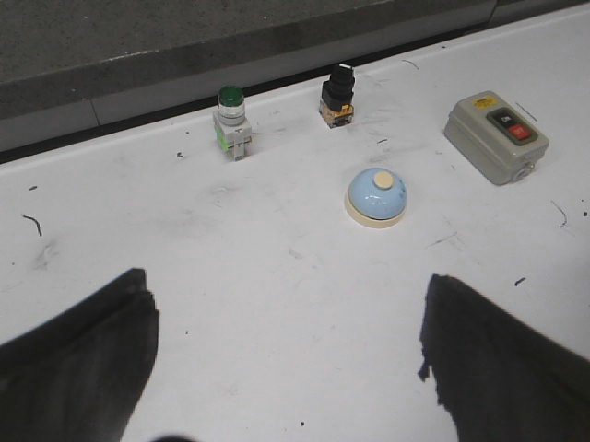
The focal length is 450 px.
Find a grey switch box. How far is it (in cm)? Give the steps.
Pixel: (501, 143)
Edge pixels: (456, 104), (531, 170)
Apparent size = sqrt((531 - 456)^2 + (170 - 104)^2) = 100 px
Physical size ≈ 10.8 cm
Depth = focal length * physical size / apparent size = 450 * 10.8 / 100 = 48.6 cm
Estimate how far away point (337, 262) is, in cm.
43.4
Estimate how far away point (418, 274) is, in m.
0.432
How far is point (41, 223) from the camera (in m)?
0.432
